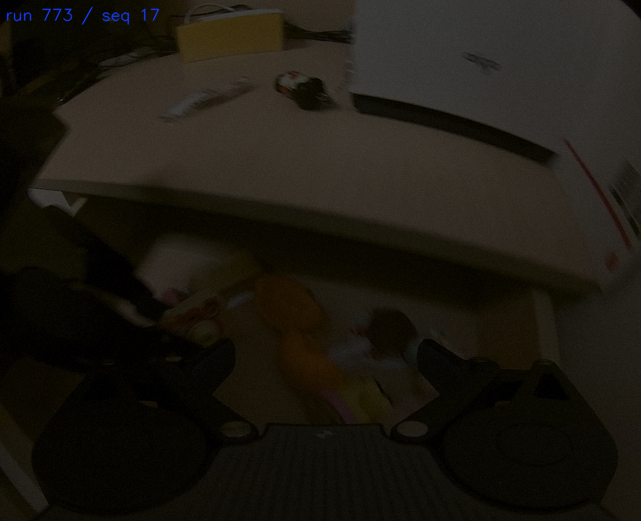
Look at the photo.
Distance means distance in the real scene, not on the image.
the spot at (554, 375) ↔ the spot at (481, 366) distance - 26 millimeters.
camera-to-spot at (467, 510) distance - 35 millimeters.
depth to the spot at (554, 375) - 71 millimeters.
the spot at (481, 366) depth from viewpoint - 85 millimeters.
